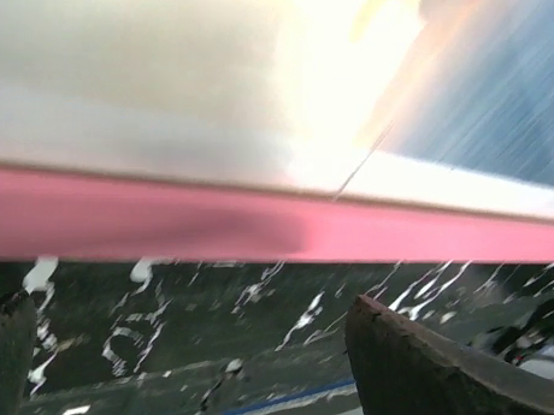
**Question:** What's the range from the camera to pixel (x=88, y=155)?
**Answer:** 12.0 centimeters

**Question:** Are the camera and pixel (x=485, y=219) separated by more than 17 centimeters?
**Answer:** Yep

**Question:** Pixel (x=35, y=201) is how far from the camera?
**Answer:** 11.6 centimeters

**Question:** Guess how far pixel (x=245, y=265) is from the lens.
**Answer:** 19.1 centimeters

